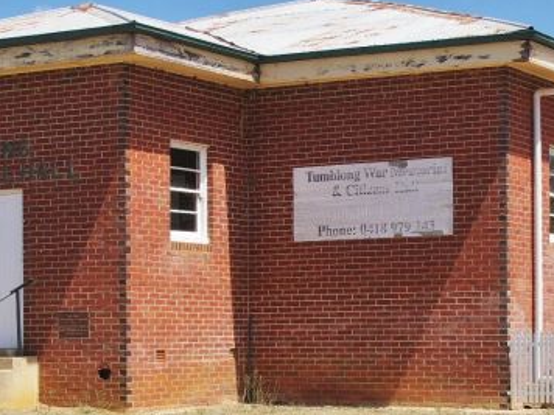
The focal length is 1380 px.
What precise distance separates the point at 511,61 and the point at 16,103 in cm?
592

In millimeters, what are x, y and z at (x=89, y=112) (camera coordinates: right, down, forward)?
(-2177, -1097, 16422)

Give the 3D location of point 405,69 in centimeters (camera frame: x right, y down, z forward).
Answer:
(154, -165, 1660)

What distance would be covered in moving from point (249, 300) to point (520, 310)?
3.54m

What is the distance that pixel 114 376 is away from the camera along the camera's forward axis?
16.0m

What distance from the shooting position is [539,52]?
16.2 m

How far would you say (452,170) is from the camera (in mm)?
16614

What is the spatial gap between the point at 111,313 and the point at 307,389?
9.51 ft

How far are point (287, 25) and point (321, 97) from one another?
9.41 feet

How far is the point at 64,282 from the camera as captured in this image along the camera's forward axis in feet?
54.1

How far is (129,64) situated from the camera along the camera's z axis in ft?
53.3

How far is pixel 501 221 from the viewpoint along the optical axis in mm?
16310

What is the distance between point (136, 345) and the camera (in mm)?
16028

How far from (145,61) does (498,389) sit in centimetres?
562

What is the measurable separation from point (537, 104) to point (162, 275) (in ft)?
16.4

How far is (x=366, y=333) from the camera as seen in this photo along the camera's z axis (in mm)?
17083

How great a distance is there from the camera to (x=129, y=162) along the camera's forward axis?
16165 mm

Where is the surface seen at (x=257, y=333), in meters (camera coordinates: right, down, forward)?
(-0.25, 1.63, 17.83)
